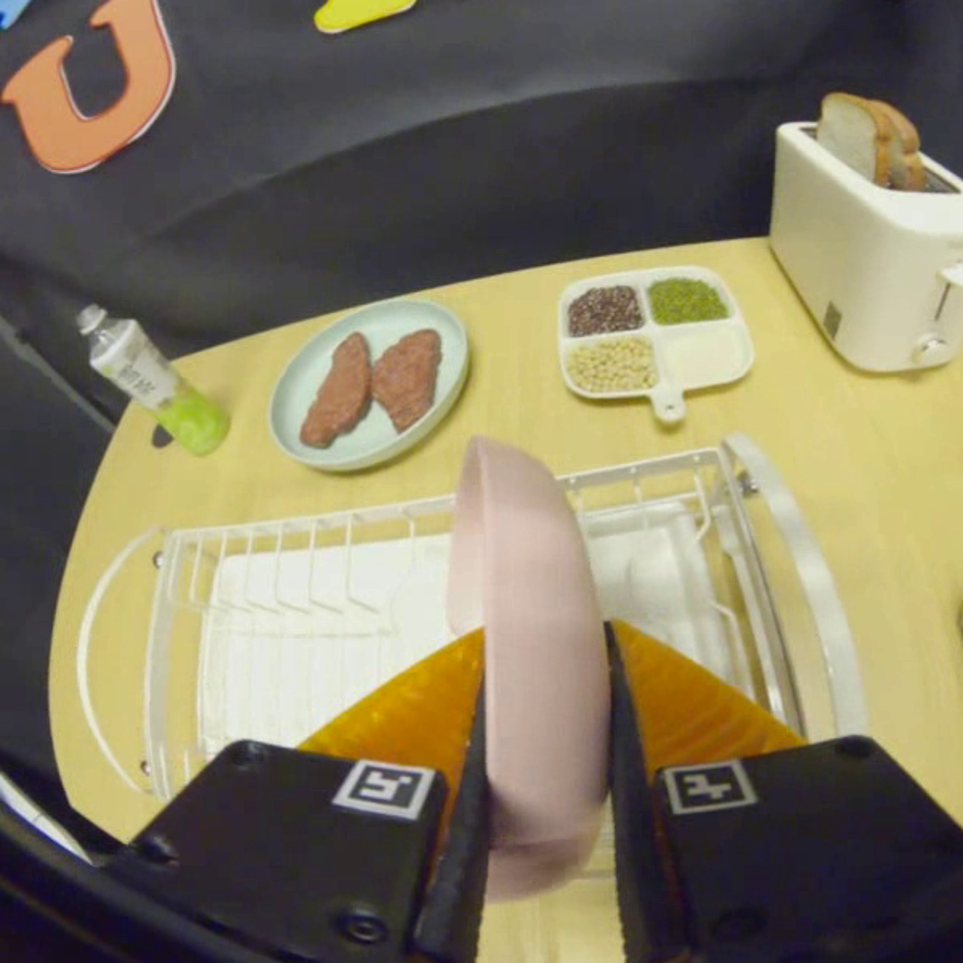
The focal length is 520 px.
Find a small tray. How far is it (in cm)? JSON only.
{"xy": [700, 349], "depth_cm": 41.4}
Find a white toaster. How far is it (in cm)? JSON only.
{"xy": [885, 252], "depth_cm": 26.8}
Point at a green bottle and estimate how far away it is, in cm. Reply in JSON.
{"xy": [129, 361], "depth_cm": 33.4}
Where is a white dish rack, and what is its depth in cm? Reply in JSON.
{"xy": [300, 602], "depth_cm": 33.8}
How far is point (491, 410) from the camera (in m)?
0.44
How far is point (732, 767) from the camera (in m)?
0.06
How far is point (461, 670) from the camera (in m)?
0.11
